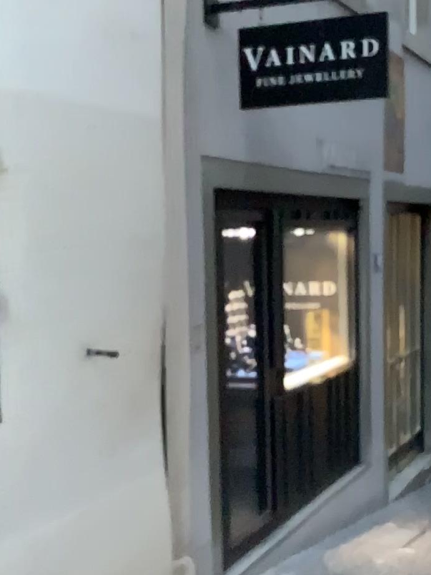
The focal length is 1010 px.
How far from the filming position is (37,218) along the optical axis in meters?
3.21

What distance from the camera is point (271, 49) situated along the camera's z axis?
16.3ft

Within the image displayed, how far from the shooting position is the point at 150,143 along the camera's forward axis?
393 cm

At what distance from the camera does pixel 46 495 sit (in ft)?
10.7

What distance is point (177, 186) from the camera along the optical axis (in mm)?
4681

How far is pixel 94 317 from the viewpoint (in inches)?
139

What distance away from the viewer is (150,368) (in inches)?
160

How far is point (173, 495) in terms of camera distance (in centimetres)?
471
